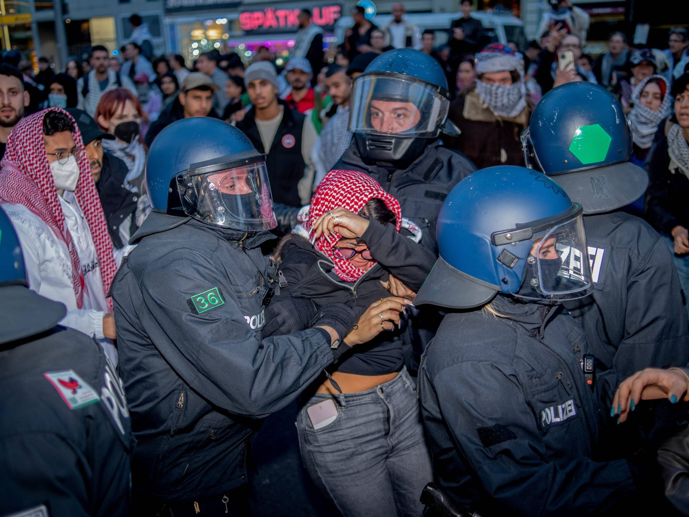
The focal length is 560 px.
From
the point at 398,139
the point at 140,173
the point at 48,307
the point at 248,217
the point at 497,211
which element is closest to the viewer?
the point at 48,307

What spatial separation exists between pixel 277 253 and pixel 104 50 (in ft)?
31.0

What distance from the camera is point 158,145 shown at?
220 centimetres

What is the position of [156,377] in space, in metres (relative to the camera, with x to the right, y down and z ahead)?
(-0.67, 0.42, 2.00)

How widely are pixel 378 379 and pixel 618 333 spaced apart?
102 cm

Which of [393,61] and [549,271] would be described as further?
[393,61]

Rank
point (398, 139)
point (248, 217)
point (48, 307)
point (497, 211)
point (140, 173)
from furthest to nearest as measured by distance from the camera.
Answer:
point (140, 173) > point (398, 139) > point (248, 217) > point (497, 211) > point (48, 307)

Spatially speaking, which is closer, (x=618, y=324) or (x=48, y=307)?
(x=48, y=307)

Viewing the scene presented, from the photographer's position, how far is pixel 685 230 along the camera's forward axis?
4.19 metres

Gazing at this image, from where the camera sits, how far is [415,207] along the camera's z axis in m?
3.01

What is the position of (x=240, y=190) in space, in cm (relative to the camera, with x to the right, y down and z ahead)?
(-41, -27, 222)

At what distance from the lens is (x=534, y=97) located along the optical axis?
767 cm

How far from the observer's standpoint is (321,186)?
8.26ft

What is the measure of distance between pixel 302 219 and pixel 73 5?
31130mm

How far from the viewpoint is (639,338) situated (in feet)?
7.43

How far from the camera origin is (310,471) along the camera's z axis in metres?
2.46

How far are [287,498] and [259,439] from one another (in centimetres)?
66

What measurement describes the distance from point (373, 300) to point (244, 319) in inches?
27.4

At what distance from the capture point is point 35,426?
1194 millimetres

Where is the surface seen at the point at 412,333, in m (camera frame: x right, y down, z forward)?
(0.33, 0.36, 2.74)

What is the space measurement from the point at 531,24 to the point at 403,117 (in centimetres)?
1859

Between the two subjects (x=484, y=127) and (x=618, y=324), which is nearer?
(x=618, y=324)

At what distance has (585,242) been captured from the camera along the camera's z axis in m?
2.04
